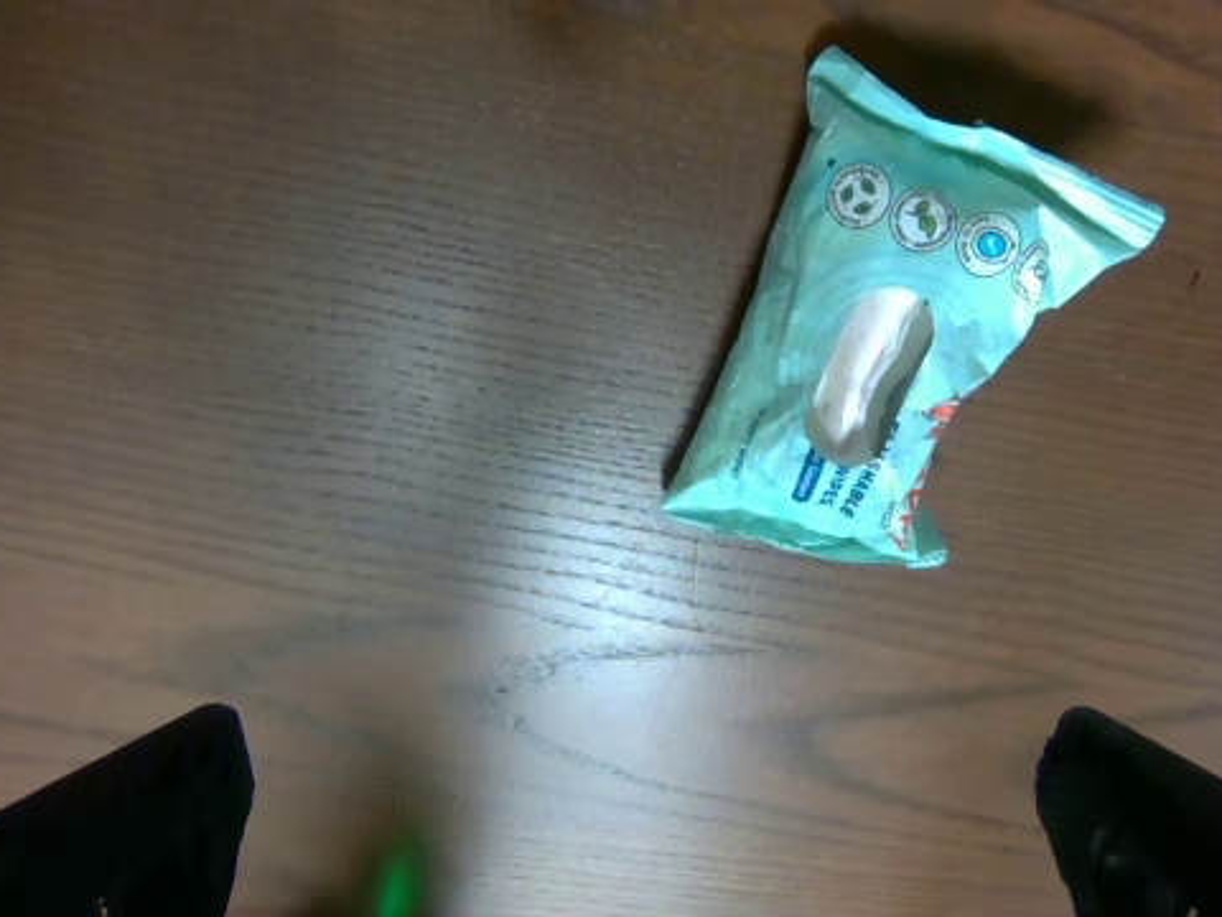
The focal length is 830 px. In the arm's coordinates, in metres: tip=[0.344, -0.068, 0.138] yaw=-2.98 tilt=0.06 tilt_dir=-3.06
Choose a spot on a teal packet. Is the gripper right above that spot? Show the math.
Teal packet: pixel (945, 230)
Where the gripper would land: (607, 341)
Offset right in the image ≈ 0.073 m
Offset up in the image ≈ 0.039 m
Image right, in the arm's axes = (cos(yaw), sin(yaw)) = (cos(-2.98), sin(-2.98)) = (-0.987, -0.161)
Image up, in the arm's axes = (-sin(yaw), cos(yaw)) = (0.161, -0.987)
Move = offset right × image right + offset up × image up = 0.073 × (-0.987, -0.161) + 0.039 × (0.161, -0.987) = (-0.066, -0.050) m
New position = tip + move = (0.344, -0.068) + (-0.066, -0.050) = (0.278, -0.118) m
Length of the move = √((-0.066)² + (-0.050)²) = 0.083 m
Lined up (within 0.02 m)? 0.083 ≥ 0.02, so no
